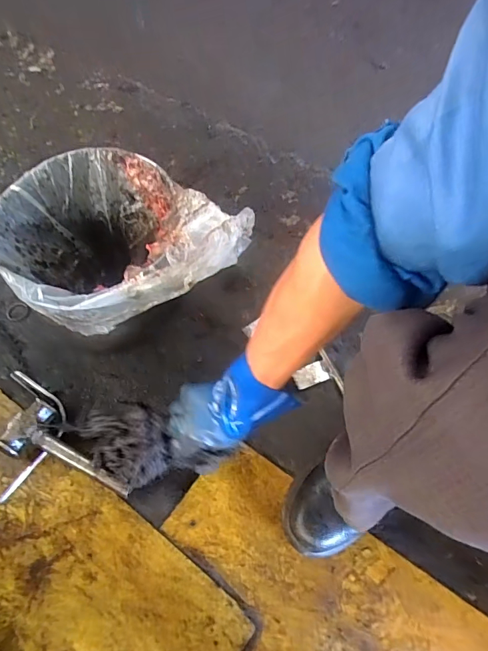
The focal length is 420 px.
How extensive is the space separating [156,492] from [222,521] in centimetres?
10.6

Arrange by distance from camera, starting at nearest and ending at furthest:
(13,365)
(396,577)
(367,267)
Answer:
(367,267) → (396,577) → (13,365)

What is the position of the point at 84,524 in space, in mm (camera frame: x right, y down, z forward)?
(-231, 289, 557)

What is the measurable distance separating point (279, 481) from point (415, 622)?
0.235 metres

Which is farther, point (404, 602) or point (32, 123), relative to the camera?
point (32, 123)

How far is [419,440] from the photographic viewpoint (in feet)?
0.622

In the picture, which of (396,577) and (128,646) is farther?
(396,577)

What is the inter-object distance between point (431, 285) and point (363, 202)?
8.3cm

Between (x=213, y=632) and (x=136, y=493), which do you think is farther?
(x=136, y=493)

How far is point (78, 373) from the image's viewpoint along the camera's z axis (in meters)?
0.681

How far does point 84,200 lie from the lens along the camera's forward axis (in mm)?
717

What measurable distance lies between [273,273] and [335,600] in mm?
533

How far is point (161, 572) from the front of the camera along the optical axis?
53.4cm

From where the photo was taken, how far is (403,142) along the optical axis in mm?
292

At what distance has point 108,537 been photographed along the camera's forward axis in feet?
1.807

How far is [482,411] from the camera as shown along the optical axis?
168 mm

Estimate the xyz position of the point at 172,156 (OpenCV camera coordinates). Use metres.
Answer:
(-0.168, -0.384, 0.978)

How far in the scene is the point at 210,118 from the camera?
1071 mm

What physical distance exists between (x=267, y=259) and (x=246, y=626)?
60.7cm

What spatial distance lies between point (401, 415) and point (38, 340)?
67.4cm

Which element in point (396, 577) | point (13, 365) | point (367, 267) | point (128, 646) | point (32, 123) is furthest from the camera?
point (32, 123)

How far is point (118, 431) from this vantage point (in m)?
0.572

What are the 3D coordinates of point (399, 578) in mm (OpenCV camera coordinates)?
(205, 338, 548)
